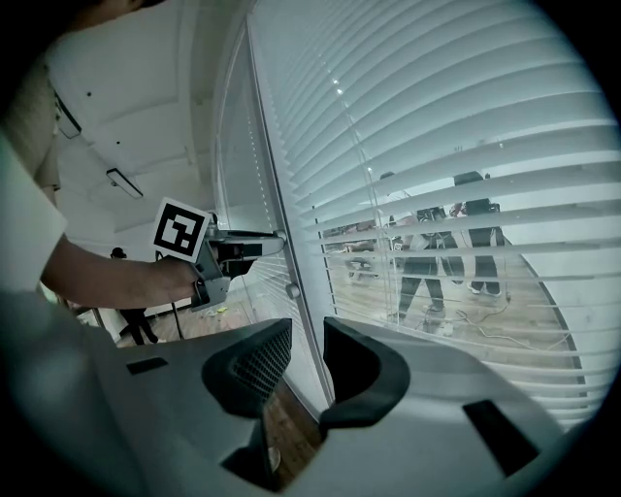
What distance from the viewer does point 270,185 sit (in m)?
0.278

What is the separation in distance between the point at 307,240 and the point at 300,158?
0.147 meters

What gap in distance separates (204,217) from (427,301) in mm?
271

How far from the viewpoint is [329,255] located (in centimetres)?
23.5

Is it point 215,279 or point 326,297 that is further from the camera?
point 326,297

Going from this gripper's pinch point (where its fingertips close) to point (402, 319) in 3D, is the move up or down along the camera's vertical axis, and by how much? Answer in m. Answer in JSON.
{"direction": "down", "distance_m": 0.036}

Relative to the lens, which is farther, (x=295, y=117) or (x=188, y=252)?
(x=295, y=117)

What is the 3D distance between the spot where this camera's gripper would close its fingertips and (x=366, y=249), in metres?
0.117

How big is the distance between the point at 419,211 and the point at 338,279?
0.154 m

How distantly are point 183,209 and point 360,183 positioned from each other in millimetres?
213

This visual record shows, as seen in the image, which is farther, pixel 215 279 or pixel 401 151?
pixel 215 279

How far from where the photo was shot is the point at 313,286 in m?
0.281

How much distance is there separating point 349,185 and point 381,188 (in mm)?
43

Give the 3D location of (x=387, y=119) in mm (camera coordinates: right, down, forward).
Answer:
(78, -124, 107)

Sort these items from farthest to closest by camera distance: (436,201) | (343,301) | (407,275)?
(343,301) > (407,275) > (436,201)

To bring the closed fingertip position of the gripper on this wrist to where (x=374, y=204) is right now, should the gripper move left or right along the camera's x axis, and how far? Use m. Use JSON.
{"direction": "right", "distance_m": 0.080}

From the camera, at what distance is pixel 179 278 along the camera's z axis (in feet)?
0.528

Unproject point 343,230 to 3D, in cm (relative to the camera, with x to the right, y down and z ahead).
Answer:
(4.8, -2.2, 20.0)

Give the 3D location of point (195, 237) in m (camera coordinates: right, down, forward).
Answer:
(-0.139, -0.011, 0.154)

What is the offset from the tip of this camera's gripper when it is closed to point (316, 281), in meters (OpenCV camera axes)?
(0.023, 0.014, 0.170)

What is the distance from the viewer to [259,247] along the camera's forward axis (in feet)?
0.732

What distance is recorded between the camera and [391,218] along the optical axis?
5.46 inches

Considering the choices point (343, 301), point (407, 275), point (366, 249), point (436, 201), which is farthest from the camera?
point (343, 301)

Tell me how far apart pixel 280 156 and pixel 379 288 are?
11.34 inches

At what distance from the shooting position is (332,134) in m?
0.165

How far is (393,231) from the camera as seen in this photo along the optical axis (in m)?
0.141

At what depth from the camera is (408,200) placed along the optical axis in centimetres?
11.9
